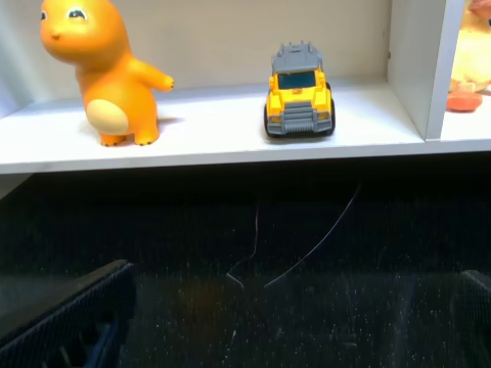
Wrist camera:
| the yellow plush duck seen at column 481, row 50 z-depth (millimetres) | 316 |
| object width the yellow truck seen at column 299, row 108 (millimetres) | 54 |
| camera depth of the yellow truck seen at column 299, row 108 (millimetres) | 279 |
